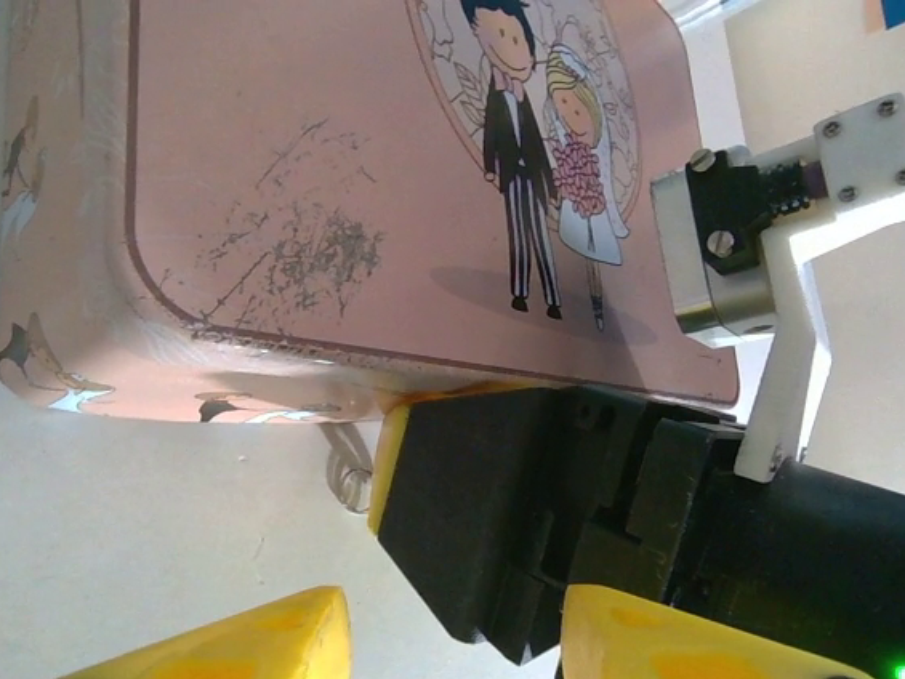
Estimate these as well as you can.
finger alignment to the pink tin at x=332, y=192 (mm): left 25 and up 52
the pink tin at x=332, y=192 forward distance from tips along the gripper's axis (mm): 61
